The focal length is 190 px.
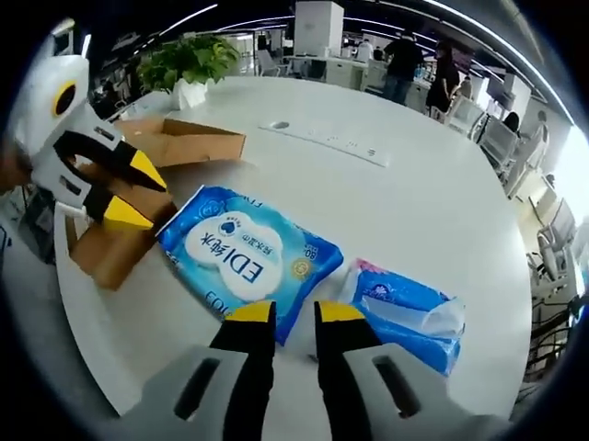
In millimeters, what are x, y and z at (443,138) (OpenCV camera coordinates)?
(513, -274, 483)

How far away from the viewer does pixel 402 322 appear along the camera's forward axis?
10.9 cm

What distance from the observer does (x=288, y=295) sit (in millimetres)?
147

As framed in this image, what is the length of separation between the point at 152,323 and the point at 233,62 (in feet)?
2.58

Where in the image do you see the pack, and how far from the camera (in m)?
[241, 257], 0.169 m

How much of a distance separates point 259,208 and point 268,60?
343.2cm

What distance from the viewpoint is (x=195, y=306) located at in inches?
6.57

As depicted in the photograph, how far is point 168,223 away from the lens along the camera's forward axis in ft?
0.60

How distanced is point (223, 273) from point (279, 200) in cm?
13.4

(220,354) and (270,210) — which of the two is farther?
(270,210)

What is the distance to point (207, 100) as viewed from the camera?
1.989 feet

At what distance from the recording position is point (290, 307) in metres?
0.14

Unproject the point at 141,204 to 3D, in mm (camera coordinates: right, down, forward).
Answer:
(-177, -15, 172)

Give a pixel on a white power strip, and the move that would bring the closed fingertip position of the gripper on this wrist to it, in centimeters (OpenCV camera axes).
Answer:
(330, 141), offset (6.3, -21.0, 24.5)

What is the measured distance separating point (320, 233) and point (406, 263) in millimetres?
114

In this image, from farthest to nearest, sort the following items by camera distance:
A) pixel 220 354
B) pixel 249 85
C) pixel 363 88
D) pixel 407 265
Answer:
pixel 363 88 → pixel 249 85 → pixel 407 265 → pixel 220 354

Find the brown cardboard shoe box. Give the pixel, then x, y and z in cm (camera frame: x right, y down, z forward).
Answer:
[179,141], at (-13.0, -8.6, 18.0)

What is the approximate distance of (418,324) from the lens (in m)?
0.10

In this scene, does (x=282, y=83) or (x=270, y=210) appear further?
(x=282, y=83)

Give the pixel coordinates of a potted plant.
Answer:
[189, 60]

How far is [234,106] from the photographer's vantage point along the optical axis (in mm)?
530
